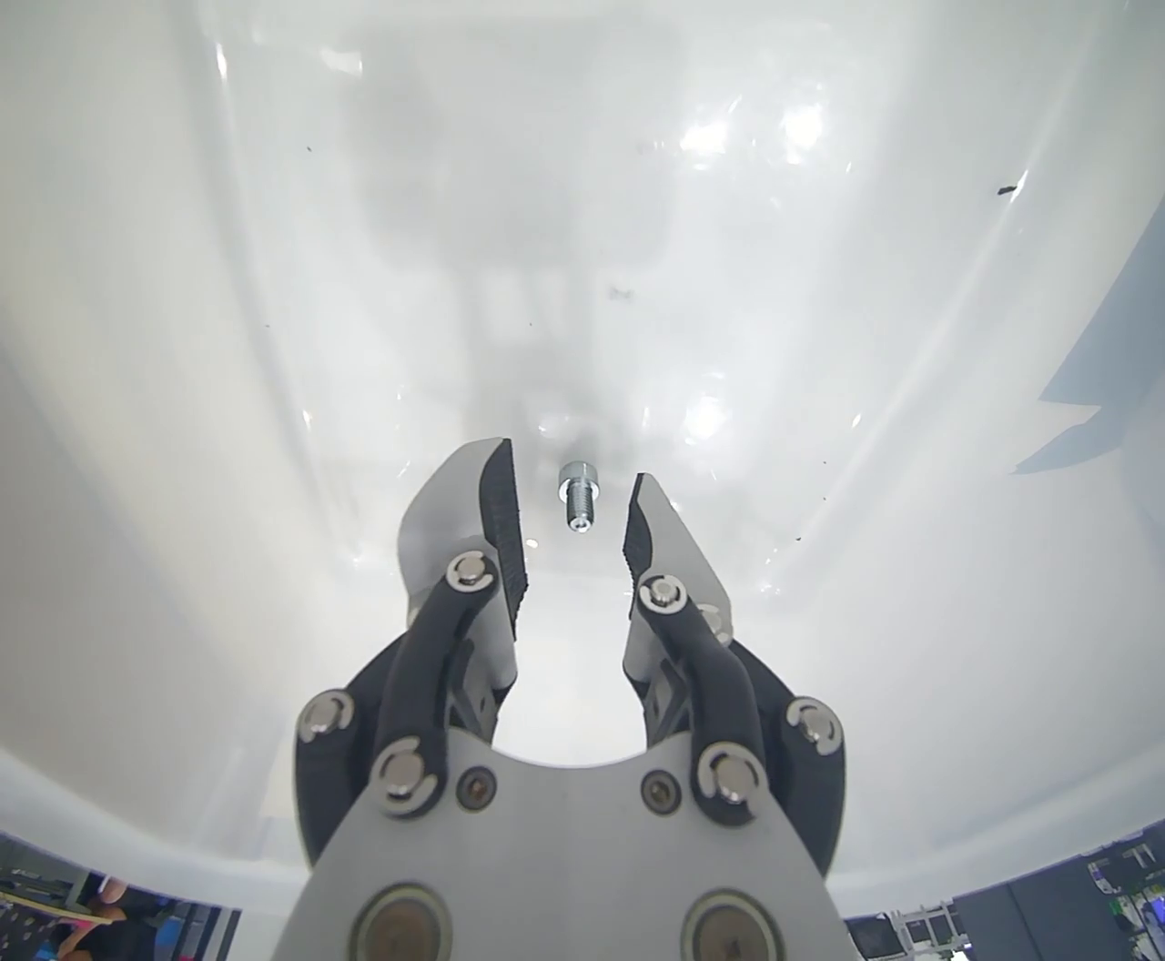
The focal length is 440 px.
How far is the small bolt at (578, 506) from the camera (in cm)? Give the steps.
Real size ≈ 2.2 cm
Edge pixels: (578, 460), (578, 532)
Size in pixels = 532 - 460 = 72 px
Distance from the camera = focal length · real size / size in pixels = 440 · 2.2 / 72 = 13.4 cm
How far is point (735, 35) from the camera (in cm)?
7.4
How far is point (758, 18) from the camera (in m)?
0.072
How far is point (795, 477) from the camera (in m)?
0.138
